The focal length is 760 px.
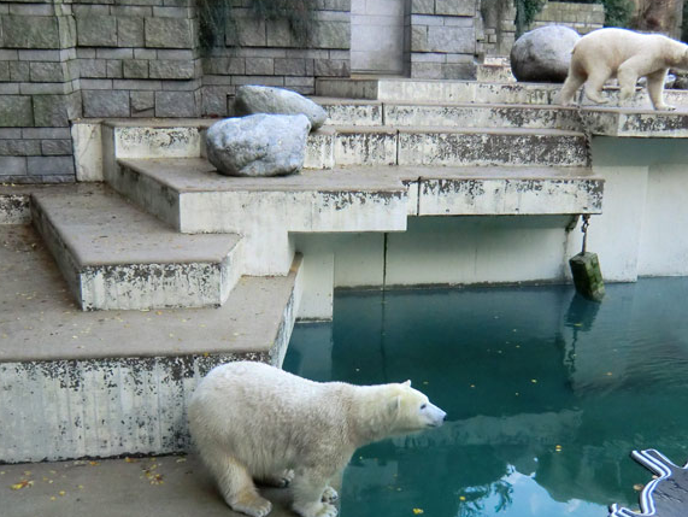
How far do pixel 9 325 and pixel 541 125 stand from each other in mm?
6045

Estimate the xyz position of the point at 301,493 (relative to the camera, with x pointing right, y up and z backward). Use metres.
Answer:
(-0.19, -1.07, -3.40)

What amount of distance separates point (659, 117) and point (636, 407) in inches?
126

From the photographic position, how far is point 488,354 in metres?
6.22

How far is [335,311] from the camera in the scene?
718 cm

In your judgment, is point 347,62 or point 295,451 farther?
point 347,62

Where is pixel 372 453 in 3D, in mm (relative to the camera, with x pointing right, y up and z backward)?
(181, -1220, -4670)

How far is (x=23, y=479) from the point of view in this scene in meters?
3.70

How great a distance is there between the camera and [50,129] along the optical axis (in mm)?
7297

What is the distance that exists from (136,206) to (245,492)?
11.6 ft

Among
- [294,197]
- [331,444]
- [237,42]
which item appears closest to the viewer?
[331,444]

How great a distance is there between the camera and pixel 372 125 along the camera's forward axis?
26.2ft

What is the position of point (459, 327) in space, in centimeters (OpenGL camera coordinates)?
(105, -63, -683)

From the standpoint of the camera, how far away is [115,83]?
7891 mm

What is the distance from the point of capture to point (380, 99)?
866 cm

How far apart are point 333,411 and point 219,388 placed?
53 centimetres

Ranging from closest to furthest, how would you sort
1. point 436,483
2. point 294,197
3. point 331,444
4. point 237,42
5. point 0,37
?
point 331,444, point 436,483, point 294,197, point 0,37, point 237,42

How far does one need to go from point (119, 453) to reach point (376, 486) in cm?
144

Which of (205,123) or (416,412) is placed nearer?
(416,412)

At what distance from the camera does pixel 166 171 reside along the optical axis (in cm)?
637

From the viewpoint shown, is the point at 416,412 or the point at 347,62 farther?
the point at 347,62

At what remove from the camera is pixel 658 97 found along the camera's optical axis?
7988 millimetres

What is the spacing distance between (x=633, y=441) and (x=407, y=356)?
193cm
